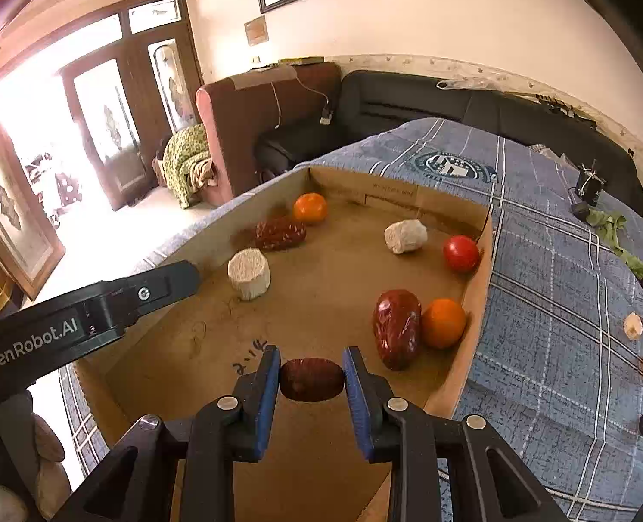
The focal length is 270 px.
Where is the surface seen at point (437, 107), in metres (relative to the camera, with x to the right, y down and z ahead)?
(0.591, -0.791, 1.089)

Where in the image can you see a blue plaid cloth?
(550,288)

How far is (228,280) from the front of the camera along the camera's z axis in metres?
0.205

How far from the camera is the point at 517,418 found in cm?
10.9

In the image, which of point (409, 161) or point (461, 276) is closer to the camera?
point (461, 276)

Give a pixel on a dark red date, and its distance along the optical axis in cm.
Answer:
(311, 380), 10.0 cm

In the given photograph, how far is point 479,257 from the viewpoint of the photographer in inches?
7.22

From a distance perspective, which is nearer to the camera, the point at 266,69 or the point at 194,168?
the point at 266,69

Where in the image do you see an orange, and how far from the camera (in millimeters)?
(442, 323), 135 millimeters

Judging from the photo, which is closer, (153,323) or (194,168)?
(153,323)

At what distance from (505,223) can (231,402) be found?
0.310m

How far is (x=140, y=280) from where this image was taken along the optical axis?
0.308 feet

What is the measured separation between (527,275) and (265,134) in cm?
146.3

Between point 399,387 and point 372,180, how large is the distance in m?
0.201

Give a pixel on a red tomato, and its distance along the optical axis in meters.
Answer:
(461, 253), 0.185 meters

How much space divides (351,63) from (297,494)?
203.3 centimetres

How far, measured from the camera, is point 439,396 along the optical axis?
0.111 meters

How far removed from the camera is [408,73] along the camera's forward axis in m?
1.241

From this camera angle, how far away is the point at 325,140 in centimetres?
137.8

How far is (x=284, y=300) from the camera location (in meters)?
0.185

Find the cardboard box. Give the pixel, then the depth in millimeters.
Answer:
[473, 328], 125 millimeters

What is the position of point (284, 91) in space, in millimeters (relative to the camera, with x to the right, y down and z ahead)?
(-202, -996, 1304)
